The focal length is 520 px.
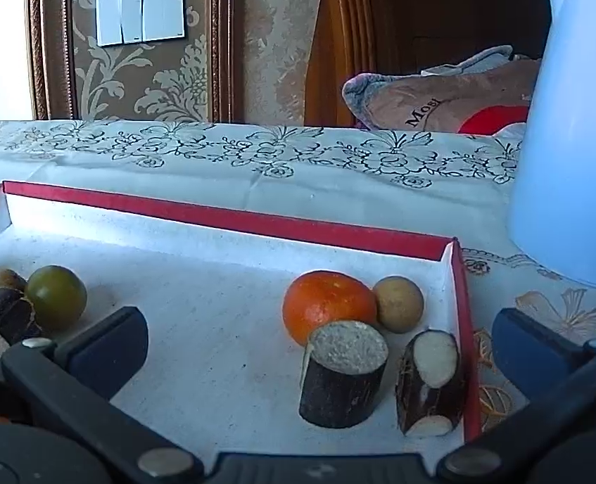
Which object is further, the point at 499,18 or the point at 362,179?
the point at 499,18

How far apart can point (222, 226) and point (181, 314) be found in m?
0.064

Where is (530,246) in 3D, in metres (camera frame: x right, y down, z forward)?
(0.157, 0.006, 0.332)

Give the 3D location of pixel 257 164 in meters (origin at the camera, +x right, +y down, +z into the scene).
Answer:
(-0.037, -0.070, 0.470)

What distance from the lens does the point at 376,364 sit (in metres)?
0.196

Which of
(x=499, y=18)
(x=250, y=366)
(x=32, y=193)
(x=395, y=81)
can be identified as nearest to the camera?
(x=250, y=366)

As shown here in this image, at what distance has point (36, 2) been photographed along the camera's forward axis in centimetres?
72.4

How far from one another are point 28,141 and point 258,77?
2.266 ft

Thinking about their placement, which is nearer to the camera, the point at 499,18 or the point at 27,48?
the point at 27,48

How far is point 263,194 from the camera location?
410mm

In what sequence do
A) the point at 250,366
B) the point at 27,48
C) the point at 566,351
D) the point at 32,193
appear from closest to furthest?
the point at 566,351 → the point at 250,366 → the point at 32,193 → the point at 27,48

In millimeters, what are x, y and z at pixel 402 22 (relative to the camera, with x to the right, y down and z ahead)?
(254, -531, 1179)

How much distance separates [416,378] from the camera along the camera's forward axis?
0.612 feet

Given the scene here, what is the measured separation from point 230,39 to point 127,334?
0.979 metres

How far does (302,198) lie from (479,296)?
0.554 feet

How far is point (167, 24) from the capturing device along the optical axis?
89.1 centimetres

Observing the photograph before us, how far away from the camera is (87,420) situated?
2.63 inches

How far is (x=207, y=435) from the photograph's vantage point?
0.203 meters

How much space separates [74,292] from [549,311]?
25.7 centimetres

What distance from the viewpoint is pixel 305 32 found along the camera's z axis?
1155mm

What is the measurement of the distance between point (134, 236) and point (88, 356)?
238mm

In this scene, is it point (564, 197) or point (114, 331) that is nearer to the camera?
point (114, 331)

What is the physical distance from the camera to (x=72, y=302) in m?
0.249
